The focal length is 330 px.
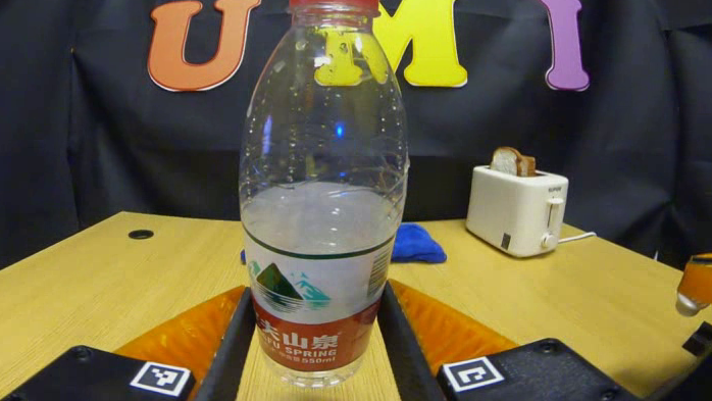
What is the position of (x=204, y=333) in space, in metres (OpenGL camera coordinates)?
(-0.055, -0.060, -0.106)

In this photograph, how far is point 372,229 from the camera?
10.6 cm

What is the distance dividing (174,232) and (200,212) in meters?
0.13

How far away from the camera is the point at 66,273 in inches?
12.97

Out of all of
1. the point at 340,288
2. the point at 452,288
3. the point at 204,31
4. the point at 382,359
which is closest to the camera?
the point at 340,288

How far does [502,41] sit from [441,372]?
30.29 inches

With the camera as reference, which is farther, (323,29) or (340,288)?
(340,288)

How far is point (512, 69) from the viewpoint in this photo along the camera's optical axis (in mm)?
626

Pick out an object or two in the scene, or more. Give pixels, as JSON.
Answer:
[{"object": "clear water bottle", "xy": [321, 188]}]

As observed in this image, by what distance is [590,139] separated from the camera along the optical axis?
2.203ft

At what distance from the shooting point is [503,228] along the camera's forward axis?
528 millimetres

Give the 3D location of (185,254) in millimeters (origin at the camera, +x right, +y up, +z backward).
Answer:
(-280, -111, -486)

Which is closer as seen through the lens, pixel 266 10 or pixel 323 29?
pixel 323 29

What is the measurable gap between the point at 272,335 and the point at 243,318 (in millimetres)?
16

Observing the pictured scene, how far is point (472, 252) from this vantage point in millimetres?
558

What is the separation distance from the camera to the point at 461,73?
0.63 meters

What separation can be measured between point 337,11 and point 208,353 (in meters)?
0.14

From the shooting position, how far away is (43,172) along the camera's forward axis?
1.675 feet
